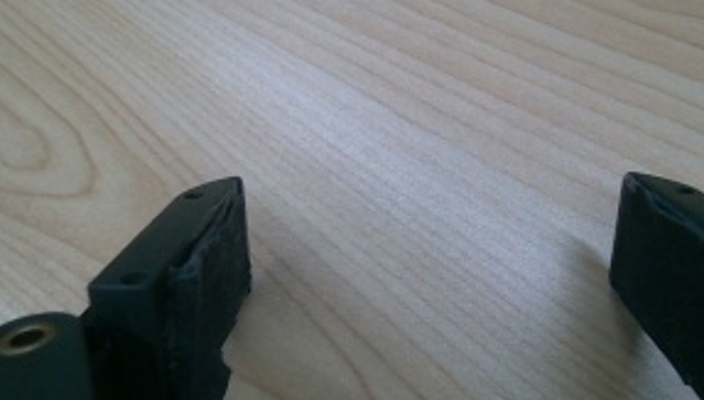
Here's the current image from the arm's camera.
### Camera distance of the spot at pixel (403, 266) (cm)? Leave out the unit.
10.9

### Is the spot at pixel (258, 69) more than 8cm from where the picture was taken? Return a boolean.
true

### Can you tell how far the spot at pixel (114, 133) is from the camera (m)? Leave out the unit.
0.128

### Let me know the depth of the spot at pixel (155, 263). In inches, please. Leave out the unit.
2.6

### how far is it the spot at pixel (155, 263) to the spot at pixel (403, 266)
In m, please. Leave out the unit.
0.054

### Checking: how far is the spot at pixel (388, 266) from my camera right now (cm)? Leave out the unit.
10.9

